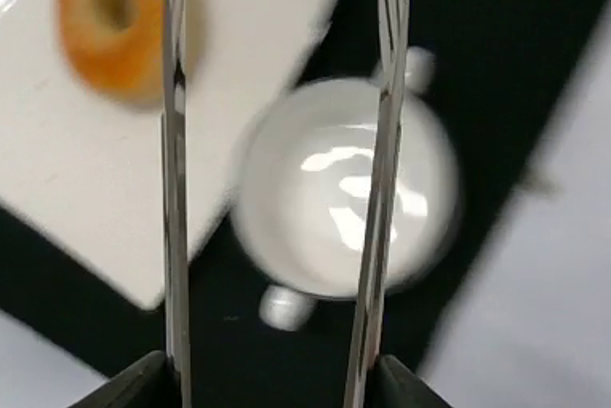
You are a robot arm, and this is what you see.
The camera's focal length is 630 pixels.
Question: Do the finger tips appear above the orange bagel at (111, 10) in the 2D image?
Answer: No.

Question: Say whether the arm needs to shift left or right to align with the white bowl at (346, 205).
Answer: Right.

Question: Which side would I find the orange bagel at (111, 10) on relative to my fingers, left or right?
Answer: Left.

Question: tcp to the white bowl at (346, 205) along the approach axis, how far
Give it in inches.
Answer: About 6.7 inches.

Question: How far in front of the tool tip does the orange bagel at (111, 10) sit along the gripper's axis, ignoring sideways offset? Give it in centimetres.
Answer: About 25.3 centimetres.

